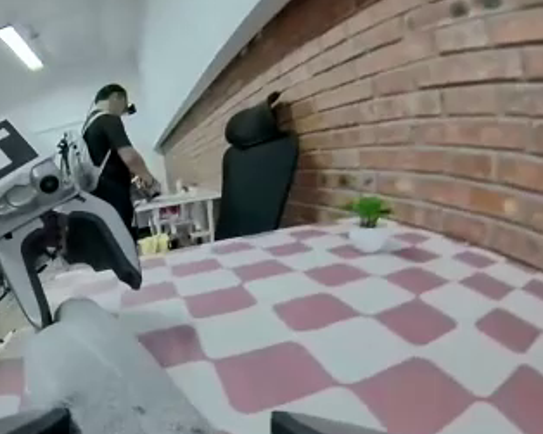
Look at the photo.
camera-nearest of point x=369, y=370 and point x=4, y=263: point x=4, y=263
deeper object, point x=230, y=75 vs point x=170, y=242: point x=230, y=75
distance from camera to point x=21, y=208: 155 millimetres
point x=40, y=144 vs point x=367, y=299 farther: point x=367, y=299
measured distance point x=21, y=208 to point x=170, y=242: 984 millimetres
